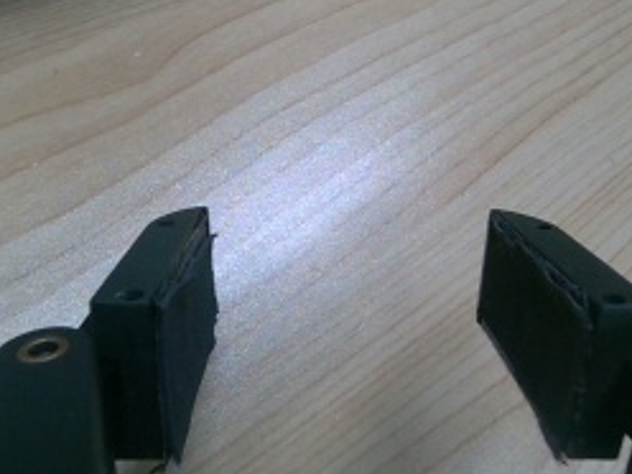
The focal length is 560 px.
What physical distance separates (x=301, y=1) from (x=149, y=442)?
13.4 centimetres

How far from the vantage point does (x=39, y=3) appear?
0.14m

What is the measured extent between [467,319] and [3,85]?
4.84 inches

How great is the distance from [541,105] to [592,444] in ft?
0.40

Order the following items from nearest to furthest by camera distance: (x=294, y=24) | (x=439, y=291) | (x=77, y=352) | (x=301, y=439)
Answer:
(x=77, y=352) → (x=301, y=439) → (x=439, y=291) → (x=294, y=24)

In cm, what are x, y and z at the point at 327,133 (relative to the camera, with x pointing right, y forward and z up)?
(0.3, 14.7, 2.7)

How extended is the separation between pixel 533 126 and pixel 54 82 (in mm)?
133

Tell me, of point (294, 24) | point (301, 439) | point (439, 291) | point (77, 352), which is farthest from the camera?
point (294, 24)

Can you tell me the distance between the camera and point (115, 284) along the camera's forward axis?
0.08 metres

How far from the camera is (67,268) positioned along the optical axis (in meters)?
0.12

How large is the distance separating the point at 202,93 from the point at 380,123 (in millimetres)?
48

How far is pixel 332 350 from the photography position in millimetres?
123

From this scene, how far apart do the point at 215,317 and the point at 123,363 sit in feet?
0.15

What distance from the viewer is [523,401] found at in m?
0.13

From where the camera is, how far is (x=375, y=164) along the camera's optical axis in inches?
5.79

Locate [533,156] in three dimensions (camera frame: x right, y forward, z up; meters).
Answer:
(0.064, 0.163, 0.023)

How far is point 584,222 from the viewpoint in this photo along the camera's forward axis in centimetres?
15.8

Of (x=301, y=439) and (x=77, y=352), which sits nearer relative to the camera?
(x=77, y=352)

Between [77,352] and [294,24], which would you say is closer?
[77,352]

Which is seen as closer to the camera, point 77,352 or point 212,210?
point 77,352

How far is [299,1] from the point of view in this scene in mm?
165

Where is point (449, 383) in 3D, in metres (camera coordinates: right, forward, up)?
(0.031, 0.126, -0.034)

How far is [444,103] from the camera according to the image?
6.42 inches
